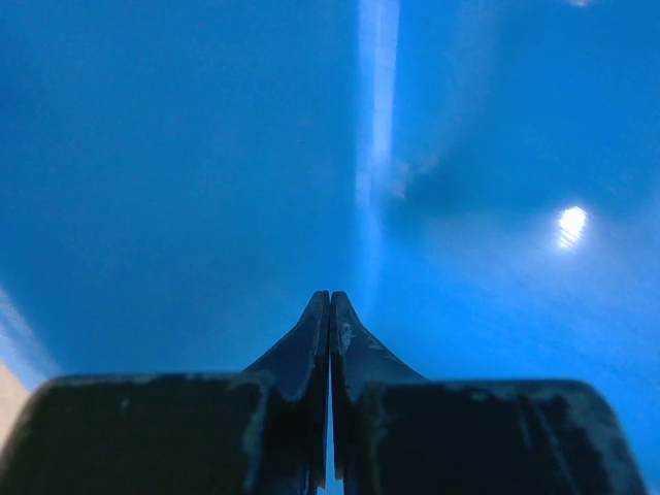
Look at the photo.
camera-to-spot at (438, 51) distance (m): 0.122
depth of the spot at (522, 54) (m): 0.111
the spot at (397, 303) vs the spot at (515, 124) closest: spot at (515, 124)
